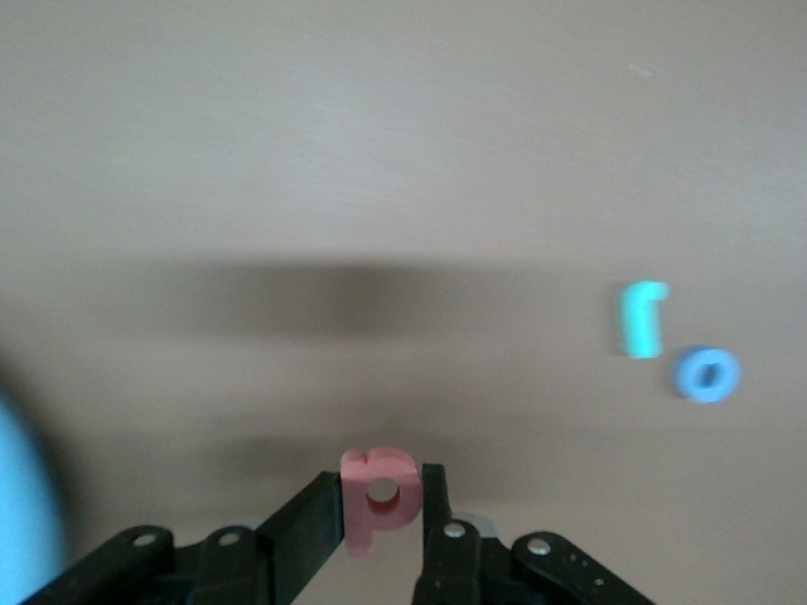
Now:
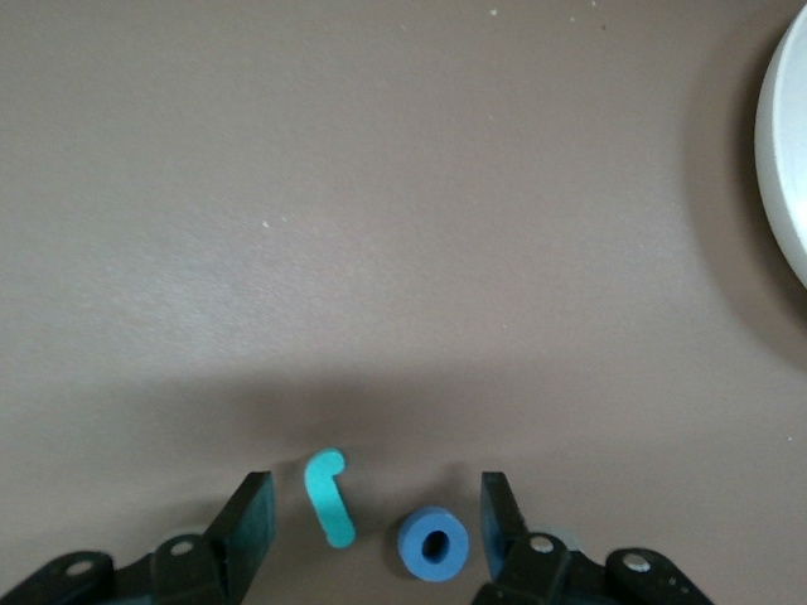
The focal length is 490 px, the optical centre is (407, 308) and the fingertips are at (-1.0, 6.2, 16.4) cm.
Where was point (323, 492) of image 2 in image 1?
[634, 312]
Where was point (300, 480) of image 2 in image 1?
[616, 300]
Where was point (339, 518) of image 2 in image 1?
[649, 335]
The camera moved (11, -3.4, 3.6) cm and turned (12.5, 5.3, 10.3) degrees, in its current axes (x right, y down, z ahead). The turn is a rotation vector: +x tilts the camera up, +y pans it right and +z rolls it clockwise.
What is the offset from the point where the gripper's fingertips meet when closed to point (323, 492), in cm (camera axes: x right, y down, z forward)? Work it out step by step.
Match in image 1: (634, 312)
Lens distortion: small
Without the rotation = (634, 312) rotated by (-12.5, -5.3, -10.3) degrees = (591, 382)
Disparity in x = 591 - 323 = 268 px
Pixels from centre = 591 - 407 = 184 px
Depth = (focal length · move right - pixels from centre · move ahead) / disparity = (490 · 11 - 184 · 3.6) / 268 = (5390 - 662.4) / 268 = 4727.6 / 268 = 17.6 cm
Right of the camera = (x - centre x) · depth / focal length = (323 - 407) · 17.6 / 490 = -3.0 cm
Down from the camera = (y - centre y) · depth / focal length = (492 - 308) · 17.6 / 490 = 6.6 cm
From the fingertips = (right, down, depth) - fingertips = (-3.0, 6.6, 17.6) - (-1.0, 6.2, 16.4) = (-2.0, 0.4, 1.2) cm
Would closing now pinch that exact spot? maybe
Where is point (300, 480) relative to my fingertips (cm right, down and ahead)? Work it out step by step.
Match in image 1: (616, 300)
Lens distortion: small
Without the rotation = (616, 300) rotated by (-12.5, -5.3, -10.3) degrees = (571, 373)
Disparity in x = 571 - 300 = 271 px
Pixels from centre = 571 - 407 = 164 px
Depth = (focal length · move right - pixels from centre · move ahead) / disparity = (490 · 11 - 164 · 3.6) / 271 = (5390 - 590.4) / 271 = 4799.6 / 271 = 17.7 cm
Right of the camera = (x - centre x) · depth / focal length = (300 - 407) · 17.7 / 490 = -3.9 cm
Down from the camera = (y - centre y) · depth / focal length = (480 - 308) · 17.7 / 490 = 6.2 cm
From the fingertips = (right, down, depth) - fingertips = (-3.9, 6.2, 17.7) - (-1.0, 6.2, 16.4) = (-2.9, 0.0, 1.3) cm
Would closing now pinch that exact spot? maybe
